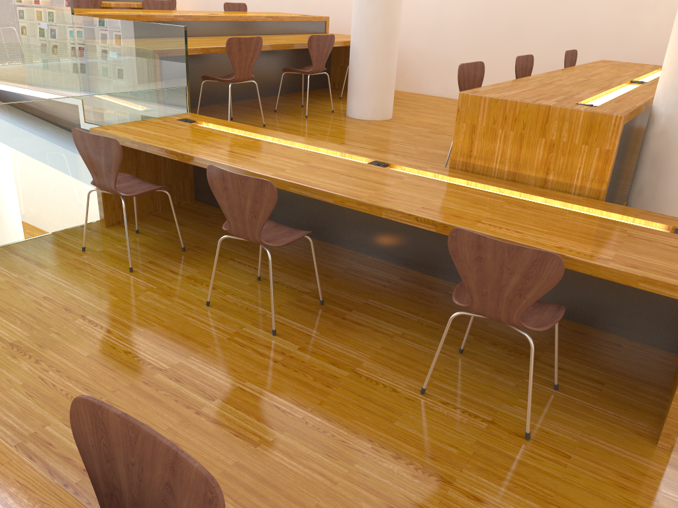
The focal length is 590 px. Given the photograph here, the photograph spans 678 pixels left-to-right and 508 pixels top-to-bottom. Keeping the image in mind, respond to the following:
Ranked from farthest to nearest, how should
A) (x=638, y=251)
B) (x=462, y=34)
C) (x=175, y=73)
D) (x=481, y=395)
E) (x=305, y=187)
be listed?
(x=462, y=34), (x=175, y=73), (x=305, y=187), (x=481, y=395), (x=638, y=251)

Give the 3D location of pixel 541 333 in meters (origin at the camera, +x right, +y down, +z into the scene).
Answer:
(0.94, 0.37, 2.72)

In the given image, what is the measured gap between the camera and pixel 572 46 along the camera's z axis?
585 cm

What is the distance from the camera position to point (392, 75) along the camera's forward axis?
17.1 ft

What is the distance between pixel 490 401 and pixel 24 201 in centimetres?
270

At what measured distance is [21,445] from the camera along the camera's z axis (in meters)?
1.89

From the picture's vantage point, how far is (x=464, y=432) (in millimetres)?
2063

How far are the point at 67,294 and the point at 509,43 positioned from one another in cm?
517

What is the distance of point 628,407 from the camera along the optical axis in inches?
88.6

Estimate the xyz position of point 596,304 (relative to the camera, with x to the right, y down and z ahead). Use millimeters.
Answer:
(1210, 238, 2755)

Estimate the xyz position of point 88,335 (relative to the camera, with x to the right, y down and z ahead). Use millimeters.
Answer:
(-1066, 345, 2498)

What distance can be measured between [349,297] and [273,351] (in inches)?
23.9

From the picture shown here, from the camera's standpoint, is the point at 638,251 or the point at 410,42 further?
the point at 410,42

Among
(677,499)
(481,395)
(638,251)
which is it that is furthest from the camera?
(481,395)

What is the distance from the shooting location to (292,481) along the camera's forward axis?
1.81 metres

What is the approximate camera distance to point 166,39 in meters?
3.86

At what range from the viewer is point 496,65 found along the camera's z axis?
6327mm

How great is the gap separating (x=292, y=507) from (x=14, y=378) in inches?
47.8

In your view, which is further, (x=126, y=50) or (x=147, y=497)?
(x=126, y=50)

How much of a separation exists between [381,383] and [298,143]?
1582mm

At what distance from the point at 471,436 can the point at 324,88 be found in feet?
18.0

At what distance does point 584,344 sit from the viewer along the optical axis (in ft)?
8.71

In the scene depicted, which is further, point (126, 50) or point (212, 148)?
point (126, 50)
